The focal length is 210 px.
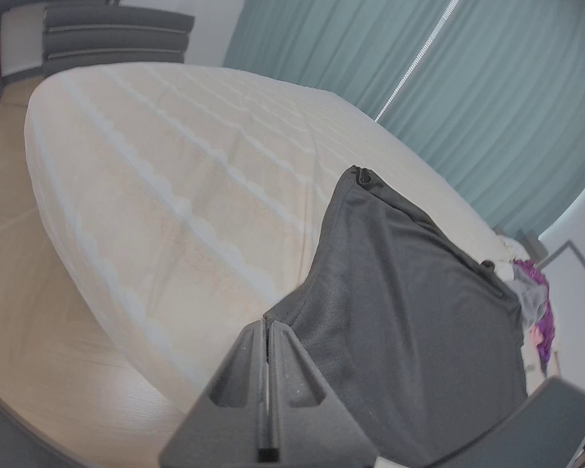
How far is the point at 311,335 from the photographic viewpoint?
13.0 centimetres

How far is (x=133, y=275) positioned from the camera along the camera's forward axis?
4.38 inches

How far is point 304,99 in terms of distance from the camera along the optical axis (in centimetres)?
60.8

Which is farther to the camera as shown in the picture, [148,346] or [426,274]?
[426,274]

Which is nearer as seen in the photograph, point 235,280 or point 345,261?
point 235,280

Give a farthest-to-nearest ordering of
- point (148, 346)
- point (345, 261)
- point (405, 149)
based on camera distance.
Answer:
point (405, 149), point (345, 261), point (148, 346)

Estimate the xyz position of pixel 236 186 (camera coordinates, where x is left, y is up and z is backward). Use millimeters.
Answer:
(55, 47, -198)

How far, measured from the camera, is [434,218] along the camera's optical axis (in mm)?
450

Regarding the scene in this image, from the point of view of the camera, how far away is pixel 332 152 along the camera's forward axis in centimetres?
37.7

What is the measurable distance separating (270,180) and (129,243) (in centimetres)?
15.7

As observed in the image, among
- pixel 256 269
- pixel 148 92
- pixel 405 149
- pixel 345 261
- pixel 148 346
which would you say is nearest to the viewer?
pixel 148 346

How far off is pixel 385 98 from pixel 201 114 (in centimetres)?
159.9

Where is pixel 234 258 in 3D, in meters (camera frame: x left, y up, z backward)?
(0.043, -0.019, -0.151)

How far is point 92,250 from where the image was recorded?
107mm

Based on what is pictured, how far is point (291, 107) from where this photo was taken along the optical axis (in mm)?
465

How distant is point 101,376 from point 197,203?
48.8 centimetres

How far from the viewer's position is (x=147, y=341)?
103 mm

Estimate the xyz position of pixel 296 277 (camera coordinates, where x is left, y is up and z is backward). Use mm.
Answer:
(-3, -35, -168)

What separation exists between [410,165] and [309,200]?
0.674 metres

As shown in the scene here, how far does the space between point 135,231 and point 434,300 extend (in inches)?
12.88

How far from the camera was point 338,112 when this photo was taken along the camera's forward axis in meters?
0.724

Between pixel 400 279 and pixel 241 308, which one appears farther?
pixel 400 279

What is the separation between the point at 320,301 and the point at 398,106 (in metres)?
1.710
